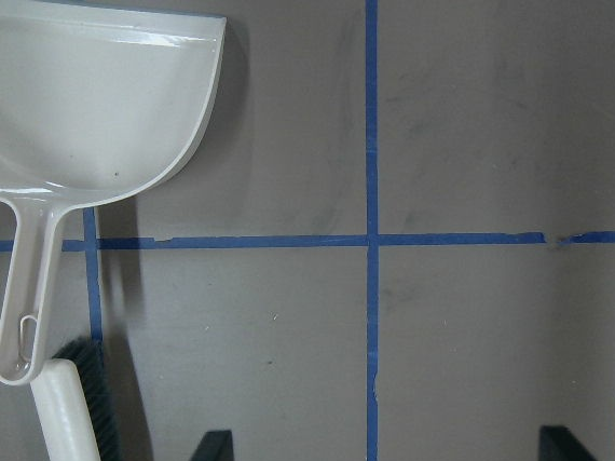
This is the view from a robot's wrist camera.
from the fingertips, is the handle located at column 39, row 218 under 83 cm away
Yes or no?
yes
The white dustpan relative to the end effector axis, up/down, as seen from the wrist camera, in centimetres?
up: 17.7 cm
Is the white dustpan leftwards compared to the claw? Yes or no?
yes
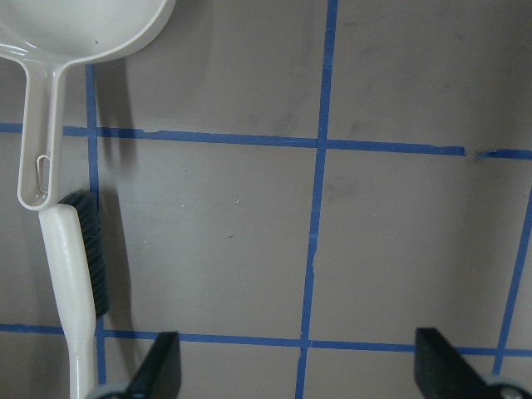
from the fingertips, is the handle located at column 37, row 191 under 20 cm away
Yes or no?
no
